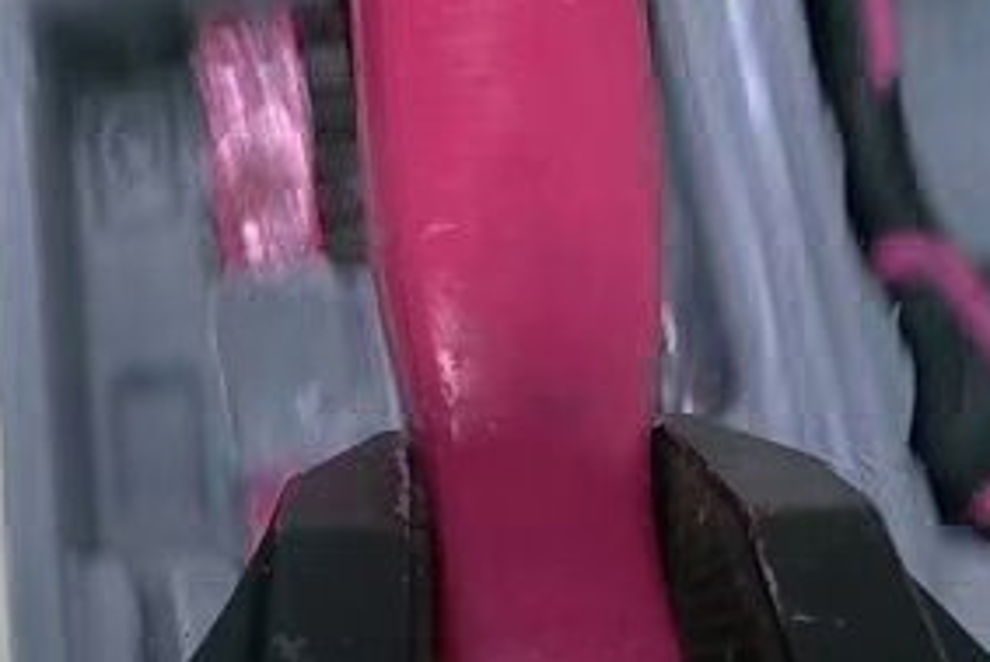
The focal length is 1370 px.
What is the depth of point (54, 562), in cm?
19.5
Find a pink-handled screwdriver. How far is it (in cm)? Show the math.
Pixel: (481, 152)
Opposite edges: (392, 362), (654, 342)
Size in pixels = √((654 - 392)² + (362 - 342)²) = 263 px
True size ≈ 1.8 cm
Distance = focal length · true size / size in pixels = 1370 · 1.8 / 263 = 9.4 cm
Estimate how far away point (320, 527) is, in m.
0.08
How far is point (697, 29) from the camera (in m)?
0.22
